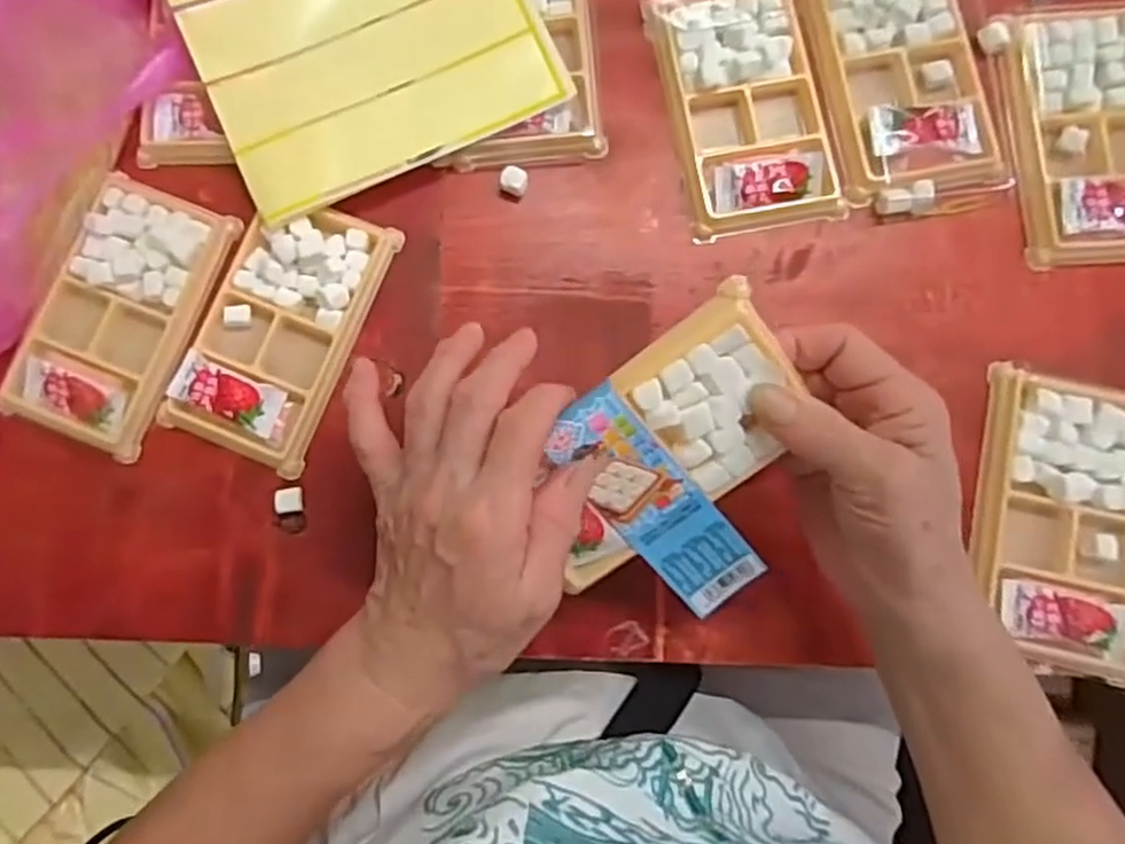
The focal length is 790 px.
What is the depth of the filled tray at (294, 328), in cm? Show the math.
Opposite edges: (338, 212), (231, 451)
Real size: about 13.6 cm
Size in the image = sqrt((338 - 231)^2 + (451 - 212)^2) = 262 px
Distance from the camera = focal length * real size / size in the image = 790 * 13.6 / 262 = 41.0 cm
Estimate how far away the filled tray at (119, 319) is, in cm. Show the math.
Opposite edges: (172, 195), (60, 434)
Real size: about 13.9 cm
Size in the image = sqrt((172 - 60)^2 + (434 - 195)^2) = 264 px
Distance from the camera = focal length * real size / size in the image = 790 * 13.9 / 264 = 41.6 cm
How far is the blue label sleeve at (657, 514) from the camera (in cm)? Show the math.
Opposite edges: (564, 409), (728, 601)
Real size: about 10.6 cm
Size in the image = sqrt((728 - 564)^2 + (601 - 409)^2) = 253 px
Distance from the camera = focal length * real size / size in the image = 790 * 10.6 / 253 = 33.1 cm
